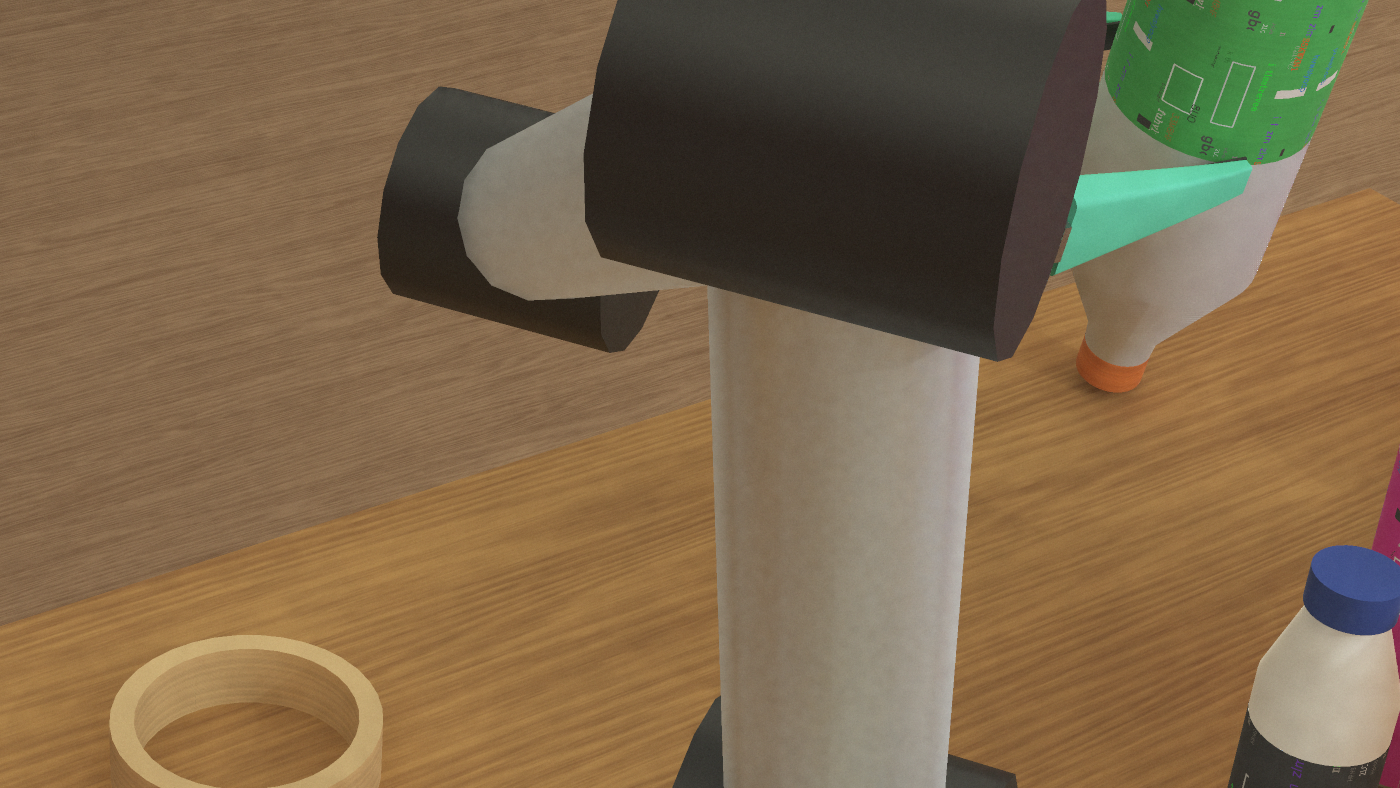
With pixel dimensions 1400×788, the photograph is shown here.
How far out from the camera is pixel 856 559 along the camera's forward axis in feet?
2.061

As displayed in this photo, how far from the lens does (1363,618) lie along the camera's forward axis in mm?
856

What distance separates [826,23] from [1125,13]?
0.595 m

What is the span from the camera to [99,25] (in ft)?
9.747

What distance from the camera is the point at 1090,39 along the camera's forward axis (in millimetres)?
557

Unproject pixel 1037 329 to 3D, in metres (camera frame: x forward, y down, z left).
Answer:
(1.272, -0.030, -0.155)

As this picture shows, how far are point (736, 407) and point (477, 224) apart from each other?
33.3 cm

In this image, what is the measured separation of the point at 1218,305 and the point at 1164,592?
5.19 inches

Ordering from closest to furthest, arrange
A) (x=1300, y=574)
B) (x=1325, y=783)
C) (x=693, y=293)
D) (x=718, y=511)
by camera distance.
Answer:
(x=718, y=511) < (x=1325, y=783) < (x=1300, y=574) < (x=693, y=293)

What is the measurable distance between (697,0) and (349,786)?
460 mm

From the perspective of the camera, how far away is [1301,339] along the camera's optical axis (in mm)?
1287

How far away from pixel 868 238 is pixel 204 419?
1.866 metres

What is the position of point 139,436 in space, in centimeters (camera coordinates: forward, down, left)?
(231.1, 3.5, 46.7)

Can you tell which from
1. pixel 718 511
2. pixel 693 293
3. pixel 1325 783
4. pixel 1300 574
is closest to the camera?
pixel 718 511

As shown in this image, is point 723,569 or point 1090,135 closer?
point 723,569

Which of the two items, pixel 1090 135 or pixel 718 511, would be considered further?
pixel 1090 135

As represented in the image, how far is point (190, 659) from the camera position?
0.971 metres

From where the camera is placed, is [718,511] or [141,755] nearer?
[718,511]

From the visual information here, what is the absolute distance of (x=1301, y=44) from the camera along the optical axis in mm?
1054

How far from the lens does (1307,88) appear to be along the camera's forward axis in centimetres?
107.4

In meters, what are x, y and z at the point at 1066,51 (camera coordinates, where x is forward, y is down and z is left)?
(0.532, -0.066, -0.070)

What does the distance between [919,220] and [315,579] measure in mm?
574

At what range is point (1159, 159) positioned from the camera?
1100mm
